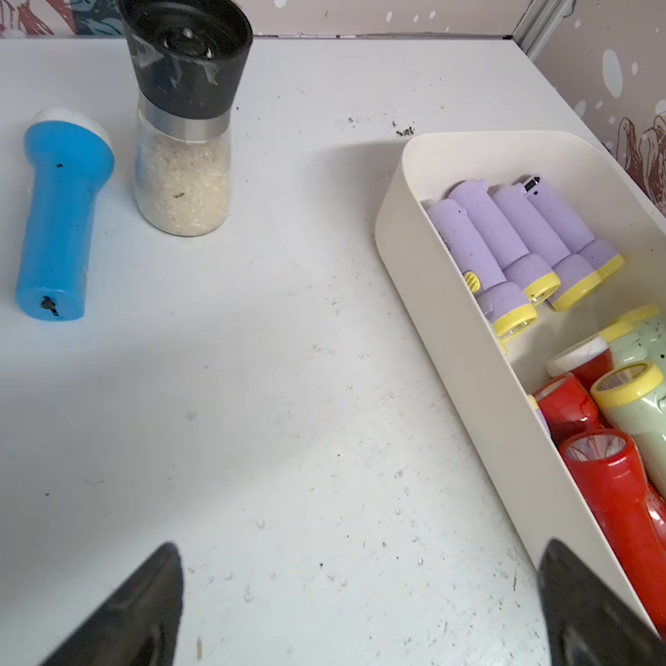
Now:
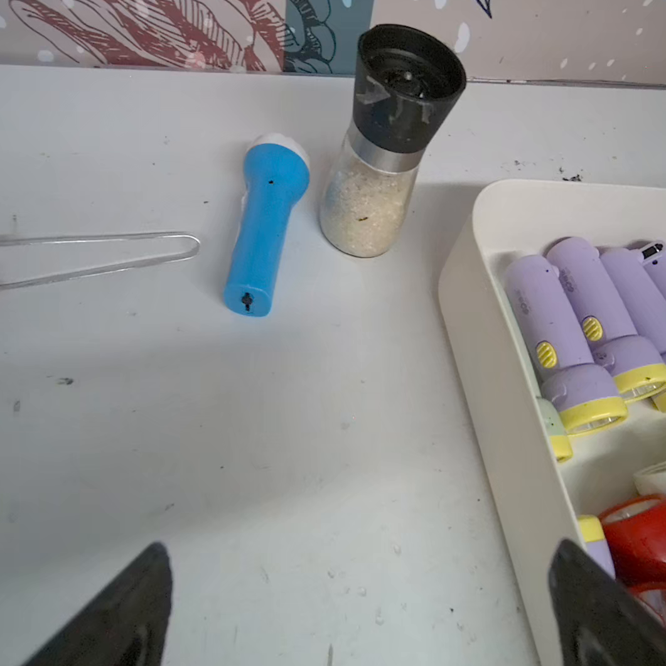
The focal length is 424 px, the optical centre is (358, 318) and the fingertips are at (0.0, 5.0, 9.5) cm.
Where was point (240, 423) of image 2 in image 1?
[66, 441]
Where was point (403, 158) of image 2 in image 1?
[207, 124]
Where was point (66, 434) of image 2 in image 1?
out of view
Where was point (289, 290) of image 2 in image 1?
[108, 284]
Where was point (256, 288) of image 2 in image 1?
[56, 290]
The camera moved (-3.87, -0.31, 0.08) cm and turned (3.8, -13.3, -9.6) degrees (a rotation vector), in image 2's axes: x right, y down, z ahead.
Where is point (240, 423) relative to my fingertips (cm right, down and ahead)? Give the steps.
In image 1: (66, 441)
Lens distortion: small
Without the rotation = (66, 441) rotated by (-3.8, 13.3, 9.6) degrees = (173, 417)
Disparity in x = 173 - 240 = -67 px
Pixels from centre = 173 - 358 = -185 px
Depth = (focal length · move right - pixels from centre · move ahead) / disparity = (424 · (-3.87) - (-185) · 0.08) / (-67) = (-1640.88 - (-14.8)) / (-67) = -1626.08 / (-67) = 24.3 cm
Right of the camera ≈ -6.7 cm
Down from the camera ≈ 5.6 cm
Offset = (right, down, depth) - fingertips = (-6.7, 5.6, 24.3) - (0.0, 5.0, 9.5) = (-6.7, 0.6, 14.8) cm
Between the fingers? no
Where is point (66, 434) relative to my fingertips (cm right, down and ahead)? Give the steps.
In image 1: out of view, so can't triangulate
Depth by eye ≈ 22.0 cm
Right of the camera ≈ -15.2 cm
Down from the camera ≈ 5.6 cm
Offset = (right, down, depth) - fingertips = (-15.2, 5.6, 22.0) - (0.0, 5.0, 9.5) = (-15.2, 0.6, 12.5) cm
Between the fingers? no
